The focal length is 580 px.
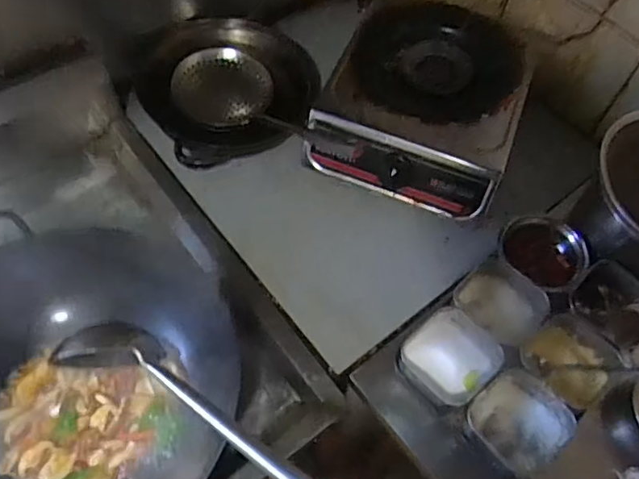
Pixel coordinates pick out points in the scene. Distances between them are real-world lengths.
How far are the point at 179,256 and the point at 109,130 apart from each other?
1.242 ft

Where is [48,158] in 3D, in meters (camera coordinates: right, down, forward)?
(-0.427, -0.128, 0.919)

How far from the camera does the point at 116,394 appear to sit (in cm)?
72.8

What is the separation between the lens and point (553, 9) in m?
0.96

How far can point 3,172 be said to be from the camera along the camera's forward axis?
903 mm

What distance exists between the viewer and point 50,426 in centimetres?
70.7

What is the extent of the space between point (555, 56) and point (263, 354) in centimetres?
72.4

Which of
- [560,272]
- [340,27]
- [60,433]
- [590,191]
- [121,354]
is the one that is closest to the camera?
[121,354]

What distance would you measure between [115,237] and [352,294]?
33.6 centimetres

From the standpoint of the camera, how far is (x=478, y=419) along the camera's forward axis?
0.72 meters

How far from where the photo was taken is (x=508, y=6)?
40.40 inches

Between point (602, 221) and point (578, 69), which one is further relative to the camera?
point (578, 69)

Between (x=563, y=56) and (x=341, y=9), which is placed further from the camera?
(x=341, y=9)

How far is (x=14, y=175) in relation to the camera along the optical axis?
2.989 ft

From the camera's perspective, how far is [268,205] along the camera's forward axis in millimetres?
918

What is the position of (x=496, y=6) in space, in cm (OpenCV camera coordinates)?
(32.8, -43.1, 105.1)

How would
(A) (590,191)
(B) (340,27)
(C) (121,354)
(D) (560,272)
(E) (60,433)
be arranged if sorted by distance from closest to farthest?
(C) (121,354) → (E) (60,433) → (D) (560,272) → (A) (590,191) → (B) (340,27)

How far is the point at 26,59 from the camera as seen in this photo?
84.8 centimetres

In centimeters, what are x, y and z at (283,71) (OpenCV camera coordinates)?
(-6.2, -29.1, 99.4)

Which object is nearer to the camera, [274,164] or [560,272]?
[560,272]

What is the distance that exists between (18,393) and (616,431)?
2.487 ft

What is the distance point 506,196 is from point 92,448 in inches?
29.25

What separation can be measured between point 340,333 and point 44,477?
1.304 feet
